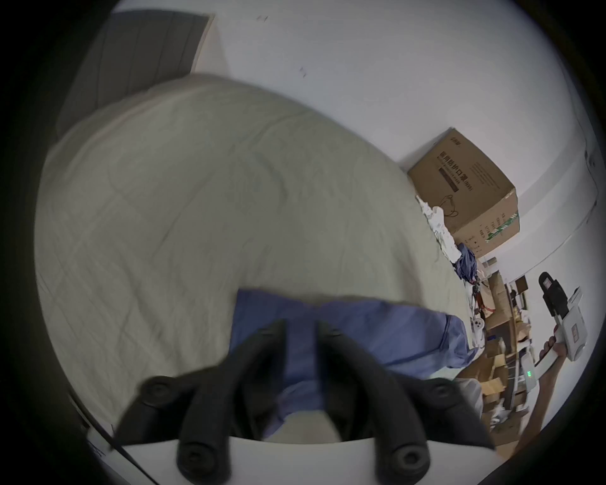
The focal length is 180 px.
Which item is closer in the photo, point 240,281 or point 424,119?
point 240,281

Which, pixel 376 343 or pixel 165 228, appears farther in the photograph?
pixel 376 343

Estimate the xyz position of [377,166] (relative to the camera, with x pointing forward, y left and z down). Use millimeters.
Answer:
(709, -327, -342)

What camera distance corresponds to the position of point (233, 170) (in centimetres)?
28.3

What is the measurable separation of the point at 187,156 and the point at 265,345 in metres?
0.32

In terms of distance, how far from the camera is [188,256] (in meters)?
0.18

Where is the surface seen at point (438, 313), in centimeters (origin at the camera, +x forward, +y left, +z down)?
(35.3, -34.8, 18.1)

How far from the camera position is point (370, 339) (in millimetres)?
235

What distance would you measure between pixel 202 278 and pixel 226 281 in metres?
0.03

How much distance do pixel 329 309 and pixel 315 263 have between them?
7.2 centimetres

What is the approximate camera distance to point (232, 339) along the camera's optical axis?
160 mm

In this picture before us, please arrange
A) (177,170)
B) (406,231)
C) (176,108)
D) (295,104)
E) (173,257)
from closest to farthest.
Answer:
(173,257) → (177,170) → (176,108) → (406,231) → (295,104)

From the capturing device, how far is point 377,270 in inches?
13.18

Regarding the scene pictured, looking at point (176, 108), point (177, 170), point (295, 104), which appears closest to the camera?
point (177, 170)

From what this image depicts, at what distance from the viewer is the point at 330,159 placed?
487 mm

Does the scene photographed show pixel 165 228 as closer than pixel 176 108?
Yes

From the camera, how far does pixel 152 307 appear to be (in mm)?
133

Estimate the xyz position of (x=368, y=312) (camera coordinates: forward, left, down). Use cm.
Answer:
(26.0, -10.3, 11.1)

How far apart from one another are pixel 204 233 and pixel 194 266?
1.84 inches

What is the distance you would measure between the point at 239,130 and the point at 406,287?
1.783 feet

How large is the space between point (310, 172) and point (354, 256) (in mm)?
216

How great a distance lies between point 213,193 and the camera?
0.24m

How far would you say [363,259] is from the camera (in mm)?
329
